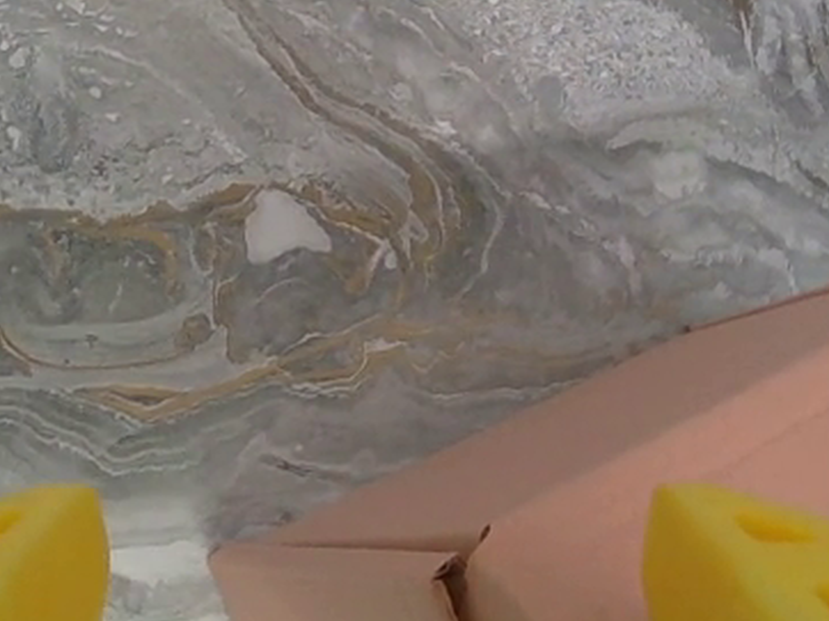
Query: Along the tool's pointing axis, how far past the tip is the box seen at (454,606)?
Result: 0.006 meters
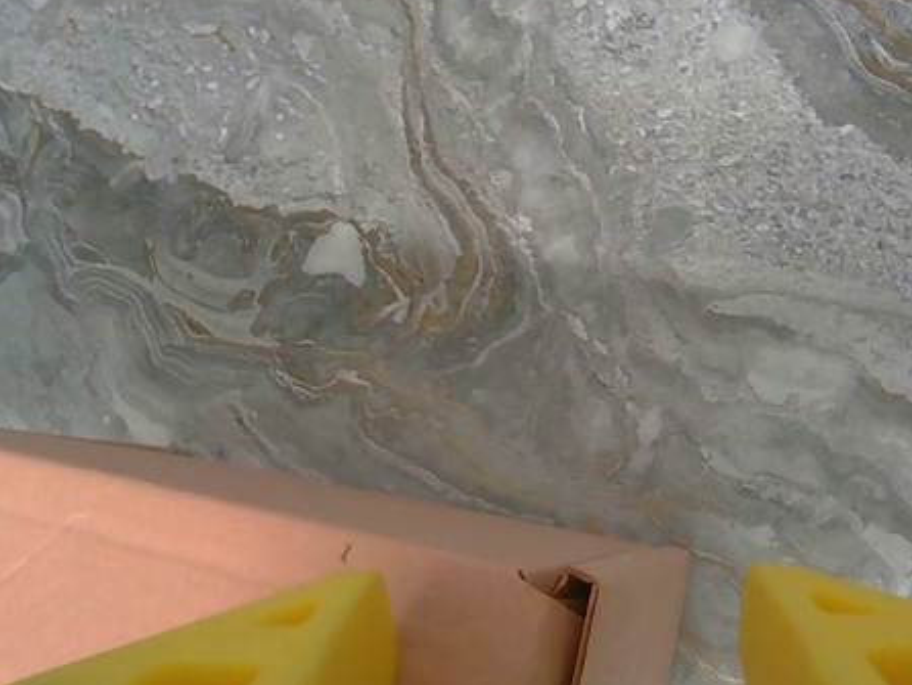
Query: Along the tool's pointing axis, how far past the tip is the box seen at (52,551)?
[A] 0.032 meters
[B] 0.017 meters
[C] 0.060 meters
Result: B
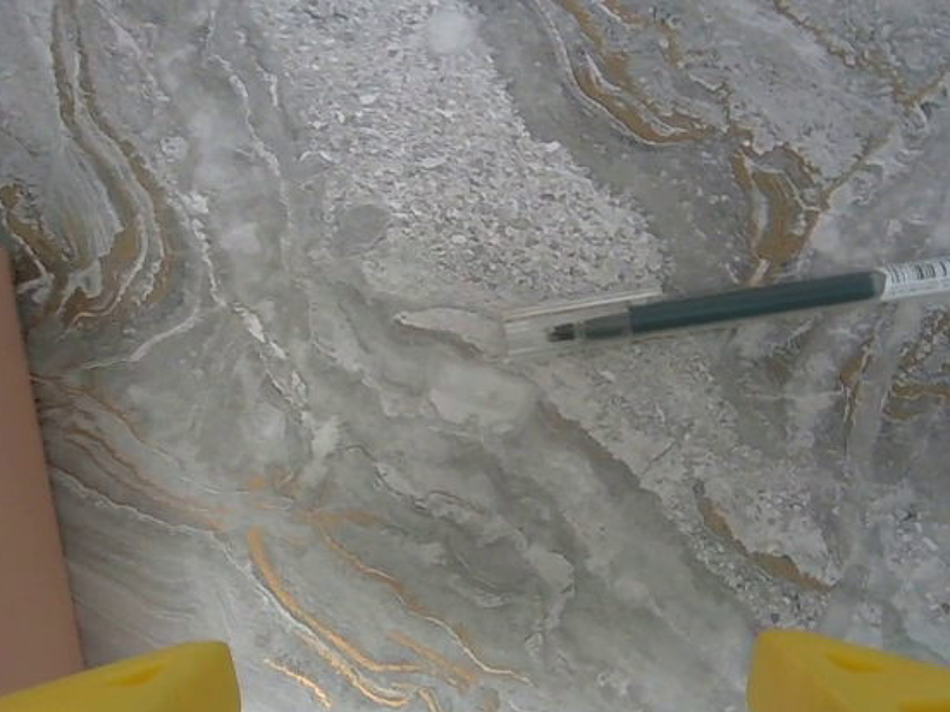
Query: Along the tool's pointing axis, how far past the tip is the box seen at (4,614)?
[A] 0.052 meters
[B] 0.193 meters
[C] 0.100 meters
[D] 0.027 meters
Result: D
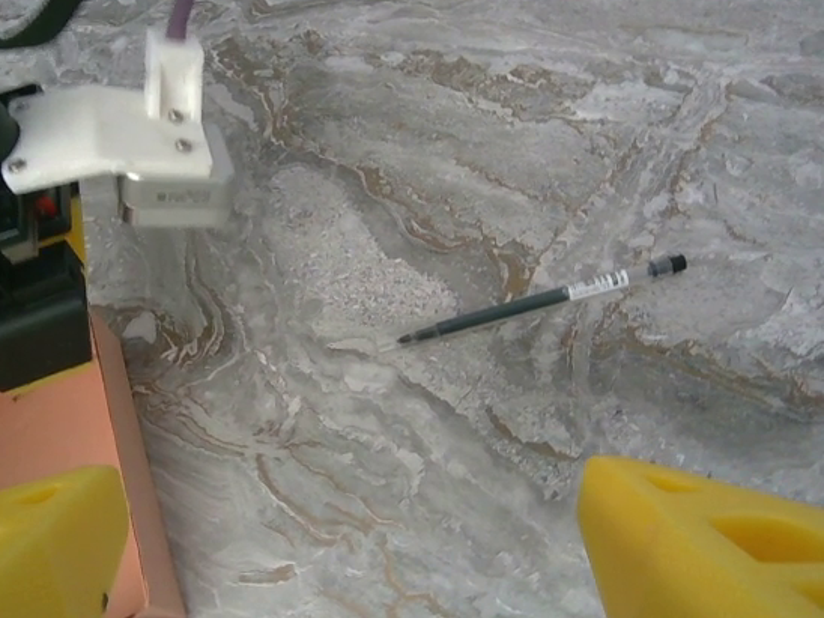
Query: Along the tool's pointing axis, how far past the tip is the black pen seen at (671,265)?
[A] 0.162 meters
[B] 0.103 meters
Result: A
